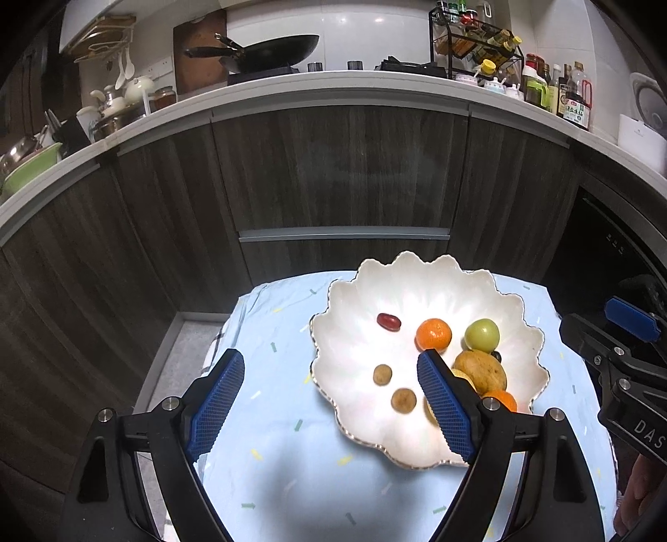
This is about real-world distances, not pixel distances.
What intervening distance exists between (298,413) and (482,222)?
2.129ft

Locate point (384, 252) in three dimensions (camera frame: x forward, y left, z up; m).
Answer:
(0.692, -0.151, 0.086)

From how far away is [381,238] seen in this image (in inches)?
26.03

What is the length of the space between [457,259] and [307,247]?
1.436ft

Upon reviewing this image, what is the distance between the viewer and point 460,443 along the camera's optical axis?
0.209 ft

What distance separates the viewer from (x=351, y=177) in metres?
0.554

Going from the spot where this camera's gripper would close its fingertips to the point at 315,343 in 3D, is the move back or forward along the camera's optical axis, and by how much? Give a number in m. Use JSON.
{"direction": "forward", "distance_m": 0.131}

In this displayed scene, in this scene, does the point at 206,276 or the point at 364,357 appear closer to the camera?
the point at 364,357

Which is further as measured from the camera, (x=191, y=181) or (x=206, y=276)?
(x=206, y=276)

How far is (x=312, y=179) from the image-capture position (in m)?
0.561

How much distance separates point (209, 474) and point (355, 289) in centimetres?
28.9

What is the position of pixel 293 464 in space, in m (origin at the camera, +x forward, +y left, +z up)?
(0.214, 0.038, -0.185)

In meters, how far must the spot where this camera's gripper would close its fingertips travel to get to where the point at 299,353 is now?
0.200

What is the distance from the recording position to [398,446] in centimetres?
20.4

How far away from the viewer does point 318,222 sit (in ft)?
2.101

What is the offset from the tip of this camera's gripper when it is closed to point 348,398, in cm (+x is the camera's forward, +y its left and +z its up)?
(11.6, -1.9, -8.4)

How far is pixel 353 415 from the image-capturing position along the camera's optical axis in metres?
0.223

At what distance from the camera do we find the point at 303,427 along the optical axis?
245 millimetres

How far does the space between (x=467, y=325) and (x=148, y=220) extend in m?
0.854

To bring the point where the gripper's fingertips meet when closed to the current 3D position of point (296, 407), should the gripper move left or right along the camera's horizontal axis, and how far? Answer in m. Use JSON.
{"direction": "left", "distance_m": 0.038}

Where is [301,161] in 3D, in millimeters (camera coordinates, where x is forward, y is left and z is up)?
(532, 66, 278)

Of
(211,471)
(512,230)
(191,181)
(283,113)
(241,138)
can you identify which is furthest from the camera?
(512,230)

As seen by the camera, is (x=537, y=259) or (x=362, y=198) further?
(x=537, y=259)

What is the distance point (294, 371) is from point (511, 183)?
0.673 meters

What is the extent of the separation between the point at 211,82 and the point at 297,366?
45.02 inches

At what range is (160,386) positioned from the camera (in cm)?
75.3

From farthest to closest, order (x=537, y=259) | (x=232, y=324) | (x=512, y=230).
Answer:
1. (x=537, y=259)
2. (x=512, y=230)
3. (x=232, y=324)
